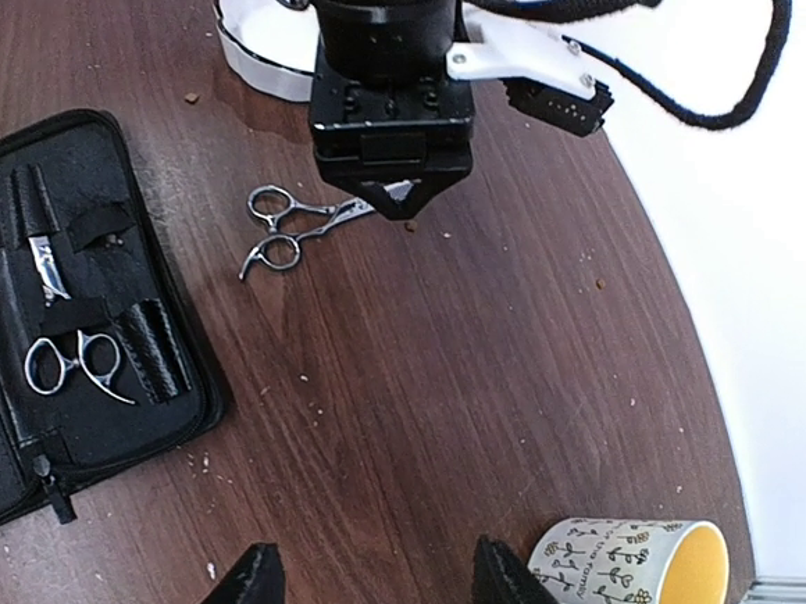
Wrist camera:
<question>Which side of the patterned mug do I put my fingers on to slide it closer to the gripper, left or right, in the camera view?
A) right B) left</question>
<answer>A)</answer>
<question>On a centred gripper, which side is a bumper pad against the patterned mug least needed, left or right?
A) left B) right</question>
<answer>A)</answer>
